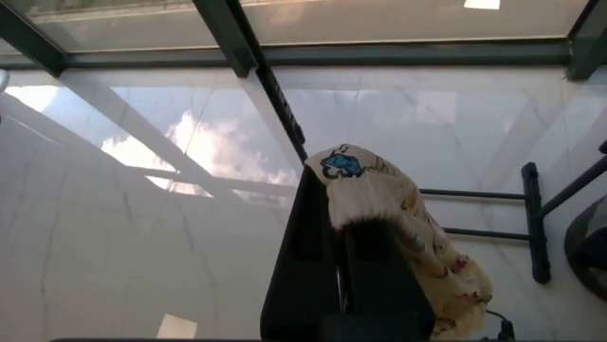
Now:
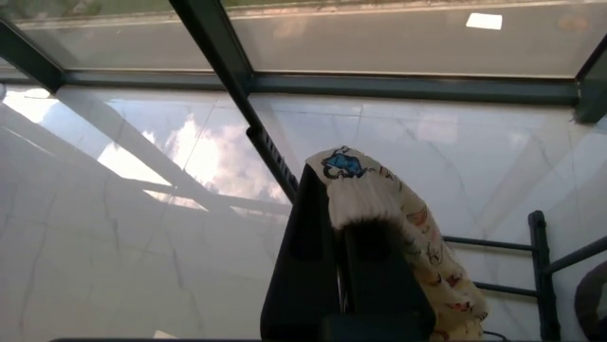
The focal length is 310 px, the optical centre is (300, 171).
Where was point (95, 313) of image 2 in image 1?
[110, 281]
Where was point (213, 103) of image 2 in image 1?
[216, 79]
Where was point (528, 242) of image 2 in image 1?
[522, 192]
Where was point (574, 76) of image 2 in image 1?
[566, 35]
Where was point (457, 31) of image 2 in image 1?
out of view
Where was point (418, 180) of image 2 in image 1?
[417, 143]
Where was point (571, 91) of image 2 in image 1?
[563, 50]
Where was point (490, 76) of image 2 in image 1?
[484, 40]
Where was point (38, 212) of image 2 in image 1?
[49, 191]
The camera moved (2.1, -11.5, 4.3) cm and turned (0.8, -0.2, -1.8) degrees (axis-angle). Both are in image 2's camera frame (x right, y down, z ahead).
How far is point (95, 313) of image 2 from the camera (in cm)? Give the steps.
Match in image 1: (110, 281)
Lens distortion: small
Corrected for the turn = (110, 281) rotated by (-0.8, 0.2, 1.8) degrees = (107, 280)
Shift in y = 280 − 313 = -33 px
Pixels from centre = 280 − 171 = 109 px
Depth = (focal length × move down − pixels from centre × move ahead) / shift = (310 × (-11.5) − 109 × 4.3) / (-33) = (-3565 − 468.7) / (-33) = -4033.7 / (-33) = 122.2 cm
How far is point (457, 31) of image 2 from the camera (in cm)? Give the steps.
Match in image 1: out of view, so can't triangulate
Estimated depth ≈ 103.6 cm
